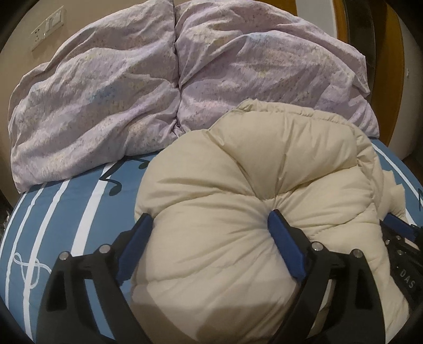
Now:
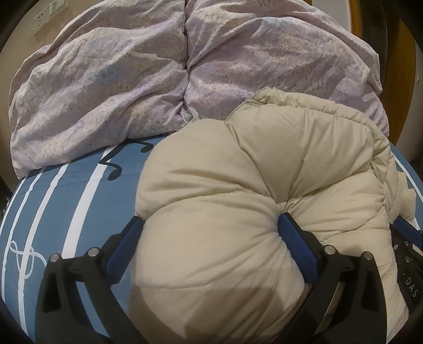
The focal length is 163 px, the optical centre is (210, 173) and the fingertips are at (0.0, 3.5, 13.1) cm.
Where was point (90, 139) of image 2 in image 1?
[90, 156]
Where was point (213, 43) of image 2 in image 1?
[202, 62]
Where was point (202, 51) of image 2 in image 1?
[192, 70]
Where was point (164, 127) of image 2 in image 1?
[159, 144]
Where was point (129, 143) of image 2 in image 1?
[127, 160]
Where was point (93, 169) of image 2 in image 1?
[95, 185]
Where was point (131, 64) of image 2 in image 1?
[127, 85]
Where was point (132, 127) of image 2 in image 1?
[130, 145]
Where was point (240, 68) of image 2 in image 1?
[228, 85]
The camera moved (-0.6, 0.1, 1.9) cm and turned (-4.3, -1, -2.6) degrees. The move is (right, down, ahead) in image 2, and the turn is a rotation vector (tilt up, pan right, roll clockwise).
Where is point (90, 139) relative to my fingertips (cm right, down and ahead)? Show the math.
In image 1: (90, 156)
Lens distortion: too large to triangulate
Depth by eye ~ 23.9 cm
Right of the camera ~ -22.5 cm
Down from the camera ~ -6.3 cm
Offset = (right, down, depth) - fingertips = (-22.5, -6.3, 23.9) - (0.0, 3.5, 13.1) = (-22.5, -9.8, 10.8) cm
Is that point where the fingertips would close? no
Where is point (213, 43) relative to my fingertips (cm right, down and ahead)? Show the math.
In image 1: (202, 62)
Lens distortion: too large to triangulate
Depth by eye ~ 20.5 cm
Right of the camera ~ 0.4 cm
Down from the camera ~ -21.3 cm
Offset = (right, down, depth) - fingertips = (0.4, -21.3, 20.5) - (0.0, 3.5, 13.1) = (0.4, -24.8, 7.4) cm
Is that point where the fingertips would close? no
